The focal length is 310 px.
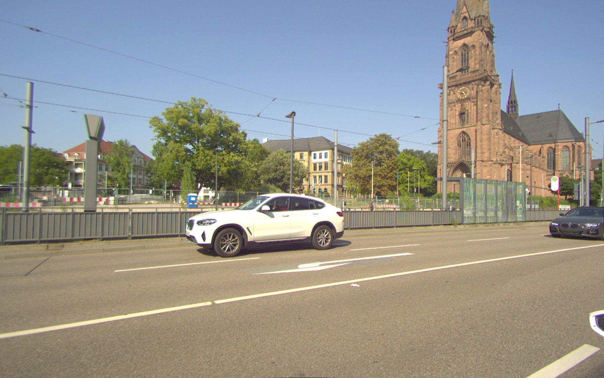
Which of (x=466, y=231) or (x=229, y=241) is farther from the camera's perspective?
(x=466, y=231)

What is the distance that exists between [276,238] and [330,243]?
5.75 ft

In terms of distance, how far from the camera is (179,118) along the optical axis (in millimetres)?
57180

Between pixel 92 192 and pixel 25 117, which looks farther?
pixel 25 117

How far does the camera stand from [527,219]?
22071 millimetres

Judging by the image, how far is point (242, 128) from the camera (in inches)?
2849

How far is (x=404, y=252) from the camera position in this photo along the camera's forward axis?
832 cm

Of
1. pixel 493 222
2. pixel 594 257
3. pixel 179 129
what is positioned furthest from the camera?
pixel 179 129

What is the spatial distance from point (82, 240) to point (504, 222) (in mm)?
22700

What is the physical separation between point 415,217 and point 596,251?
7535 mm

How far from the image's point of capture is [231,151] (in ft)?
203

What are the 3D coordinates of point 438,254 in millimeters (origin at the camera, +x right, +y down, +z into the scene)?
(3471, 1576, 8031)

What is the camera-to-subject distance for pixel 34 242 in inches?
326

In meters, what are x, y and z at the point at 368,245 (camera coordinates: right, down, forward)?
(2.06, 1.67, 9.92)

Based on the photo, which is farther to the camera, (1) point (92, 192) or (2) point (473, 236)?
(2) point (473, 236)

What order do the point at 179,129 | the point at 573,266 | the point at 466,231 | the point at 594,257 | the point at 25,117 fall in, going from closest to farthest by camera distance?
the point at 573,266 < the point at 594,257 < the point at 466,231 < the point at 25,117 < the point at 179,129

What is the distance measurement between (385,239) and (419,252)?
10.5 ft

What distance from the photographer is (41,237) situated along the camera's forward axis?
8.35 metres

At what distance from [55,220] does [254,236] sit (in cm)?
559

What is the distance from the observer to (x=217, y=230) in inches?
309

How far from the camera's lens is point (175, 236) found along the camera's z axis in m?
9.99

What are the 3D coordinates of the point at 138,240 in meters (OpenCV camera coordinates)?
(-5.06, 1.44, 9.45)

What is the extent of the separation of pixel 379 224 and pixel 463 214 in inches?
262
